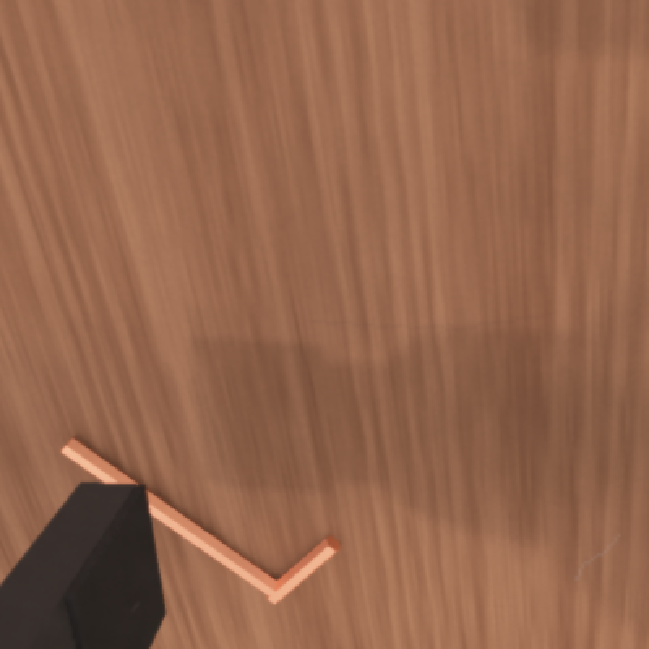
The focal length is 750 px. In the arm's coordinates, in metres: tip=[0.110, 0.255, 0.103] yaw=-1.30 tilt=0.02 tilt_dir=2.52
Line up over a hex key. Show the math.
Hex key: at (202, 534)
Spot straight below the gripper: (499, 408)
Gap right in the image ≈ -0.059 m
Gap up in the image ≈ -0.031 m
Image right, in the arm's axes = (cos(yaw), sin(yaw)) = (cos(-1.30), sin(-1.30)) = (0.267, -0.964)
Image up, in the arm's axes = (-sin(yaw), cos(yaw)) = (0.964, 0.267)
Move = gap right × image right + gap up × image up = -0.059 × (0.267, -0.964) + (-0.031) × (0.964, 0.267) = (-0.046, 0.049) m
Goal = tip + move = (0.110, 0.255) + (-0.046, 0.049) = (0.064, 0.304) m
Length of the move = √((-0.046)² + 0.049²) = 0.067 m
Lined up already (within 0.02 m)? 0.067 ≥ 0.02, so no
